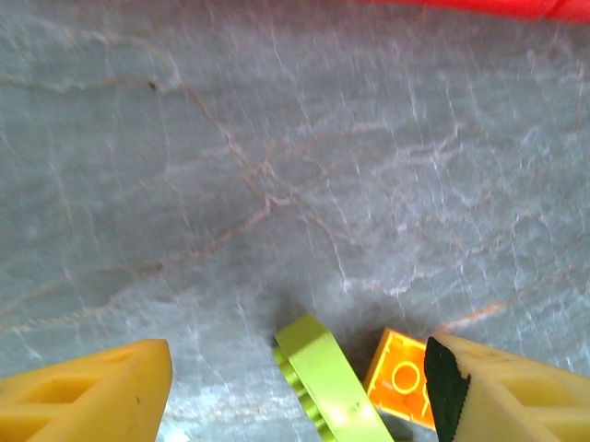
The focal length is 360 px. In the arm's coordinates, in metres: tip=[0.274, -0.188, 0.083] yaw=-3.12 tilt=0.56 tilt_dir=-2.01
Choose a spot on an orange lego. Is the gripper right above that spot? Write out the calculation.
Orange lego: pixel (396, 378)
Where the gripper would land: (254, 305)
Error right in the picture ≈ 0.058 m
Error up in the picture ≈ -0.030 m
Picture right, in the arm's axes = (cos(yaw), sin(yaw)) = (cos(-3.12), sin(-3.12)) = (-1.000, -0.022)
Picture up, in the arm's axes = (-sin(yaw), cos(yaw)) = (0.022, -1.000)
Move = error right × picture right + error up × picture up = 0.058 × (-1.000, -0.022) + (-0.030) × (0.022, -1.000) = (-0.059, 0.029) m
New position = tip + move = (0.274, -0.188) + (-0.059, 0.029) = (0.215, -0.159) m
Length of the move = √((-0.059)² + 0.029²) = 0.066 m
Lined up (within 0.02 m)? 0.066 ≥ 0.02, so no
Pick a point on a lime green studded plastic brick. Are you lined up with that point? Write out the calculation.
Lime green studded plastic brick: pixel (310, 358)
Where the gripper would land: (254, 305)
Error right in the picture ≈ 0.017 m
Error up in the picture ≈ -0.015 m
Picture right, in the arm's axes = (cos(yaw), sin(yaw)) = (cos(-3.12), sin(-3.12)) = (-1.000, -0.022)
Picture up, in the arm's axes = (-sin(yaw), cos(yaw)) = (0.022, -1.000)
Move = error right × picture right + error up × picture up = 0.017 × (-1.000, -0.022) + (-0.015) × (0.022, -1.000) = (-0.017, 0.015) m
New position = tip + move = (0.274, -0.188) + (-0.017, 0.015) = (0.257, -0.173) m
Length of the move = √((-0.017)² + 0.015²) = 0.023 m
Lined up (within 0.02 m)? 0.023 ≥ 0.02, so no
